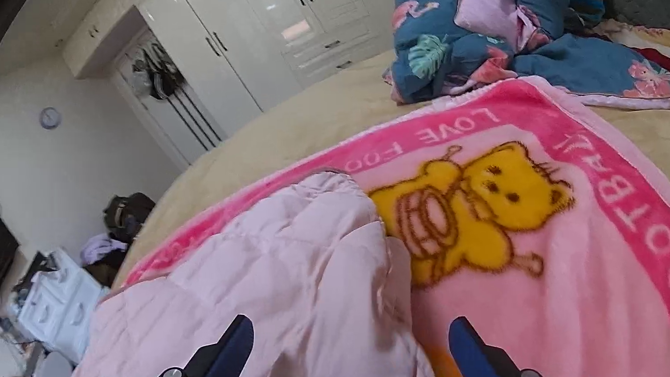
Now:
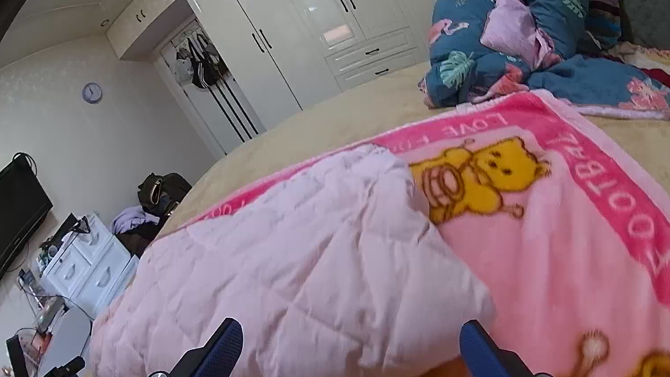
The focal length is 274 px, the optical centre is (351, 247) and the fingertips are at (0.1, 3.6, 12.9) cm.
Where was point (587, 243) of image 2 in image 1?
[627, 313]
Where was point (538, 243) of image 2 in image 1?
[568, 322]
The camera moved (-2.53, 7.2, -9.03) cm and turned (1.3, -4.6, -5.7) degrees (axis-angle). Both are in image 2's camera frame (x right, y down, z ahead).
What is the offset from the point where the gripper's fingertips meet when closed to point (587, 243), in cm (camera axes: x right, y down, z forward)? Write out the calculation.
In image 1: (627, 313)
Lens distortion: too large to triangulate
Depth: about 18.5 cm
Right of the camera: about 22.0 cm
Down from the camera: about -0.4 cm
Offset = (right, down, depth) - fingertips = (22.0, -0.4, 18.5) - (0.1, 3.6, 12.9) = (21.9, -4.0, 5.6) cm
Would closing now pinch that exact spot? no
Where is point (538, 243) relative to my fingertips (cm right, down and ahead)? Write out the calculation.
In image 1: (568, 322)
Lens distortion: too large to triangulate
Depth: about 21.2 cm
Right of the camera: about 17.4 cm
Down from the camera: about -0.3 cm
Offset = (right, down, depth) - fingertips = (17.4, -0.3, 21.2) - (0.1, 3.6, 12.9) = (17.3, -3.9, 8.3) cm
Would closing now pinch that exact spot? no
